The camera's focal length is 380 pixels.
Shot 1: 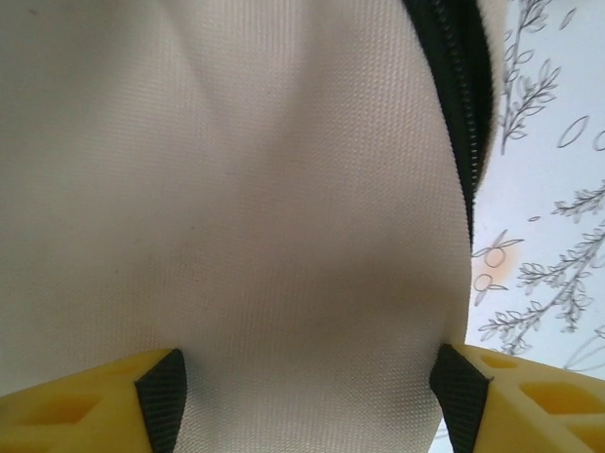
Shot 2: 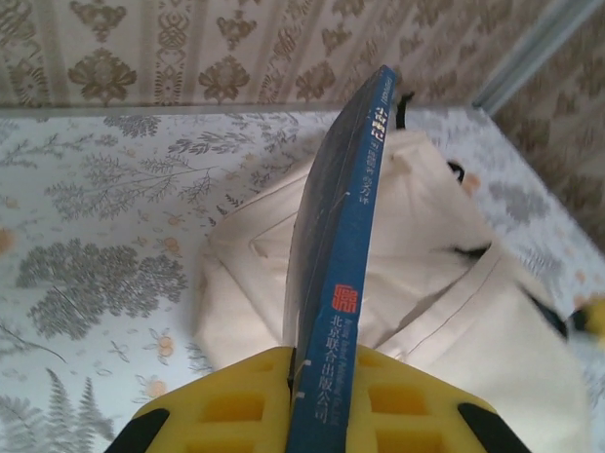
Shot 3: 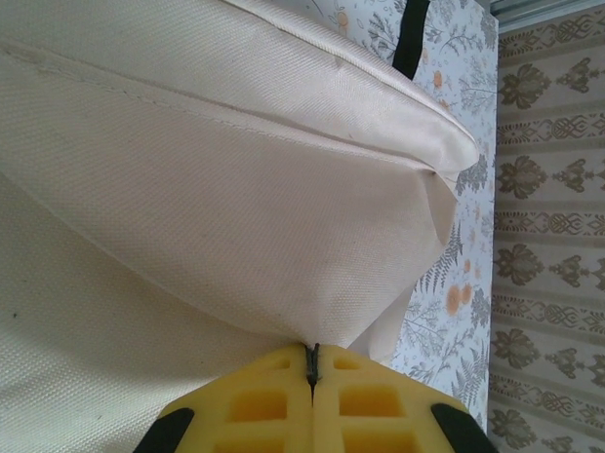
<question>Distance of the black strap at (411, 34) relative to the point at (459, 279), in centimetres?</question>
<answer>around 31.0 centimeters</answer>
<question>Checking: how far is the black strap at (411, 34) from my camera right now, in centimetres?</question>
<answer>around 39.2 centimeters</answer>
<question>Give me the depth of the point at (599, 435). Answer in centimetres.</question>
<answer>around 54.1 centimeters</answer>
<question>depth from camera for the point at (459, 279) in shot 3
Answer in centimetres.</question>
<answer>around 50.7 centimeters</answer>
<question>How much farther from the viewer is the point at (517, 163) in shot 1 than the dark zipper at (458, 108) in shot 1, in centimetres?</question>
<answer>around 2.4 centimeters</answer>
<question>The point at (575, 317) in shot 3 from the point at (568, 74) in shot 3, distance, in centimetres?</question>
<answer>around 35.7 centimeters</answer>
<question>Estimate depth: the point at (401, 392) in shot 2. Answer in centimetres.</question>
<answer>around 7.0 centimeters</answer>
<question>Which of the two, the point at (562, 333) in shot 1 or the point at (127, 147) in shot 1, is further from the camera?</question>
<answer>the point at (562, 333) in shot 1</answer>
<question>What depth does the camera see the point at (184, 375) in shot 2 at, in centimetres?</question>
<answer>around 30.8 centimeters</answer>
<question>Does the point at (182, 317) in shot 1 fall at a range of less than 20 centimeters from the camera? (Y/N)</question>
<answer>Y</answer>
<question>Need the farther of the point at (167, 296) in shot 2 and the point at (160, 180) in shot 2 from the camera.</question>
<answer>the point at (160, 180) in shot 2</answer>
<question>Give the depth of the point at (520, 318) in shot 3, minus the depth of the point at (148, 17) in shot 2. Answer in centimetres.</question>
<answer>22.4 centimeters</answer>
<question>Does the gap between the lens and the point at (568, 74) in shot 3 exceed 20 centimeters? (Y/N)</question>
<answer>Y</answer>
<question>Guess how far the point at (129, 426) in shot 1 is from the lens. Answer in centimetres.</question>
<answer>around 6.8 centimeters</answer>
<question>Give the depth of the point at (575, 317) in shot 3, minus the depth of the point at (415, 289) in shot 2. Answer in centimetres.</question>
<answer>18.9 centimeters</answer>
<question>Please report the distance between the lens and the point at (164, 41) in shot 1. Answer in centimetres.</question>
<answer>around 9.0 centimeters</answer>
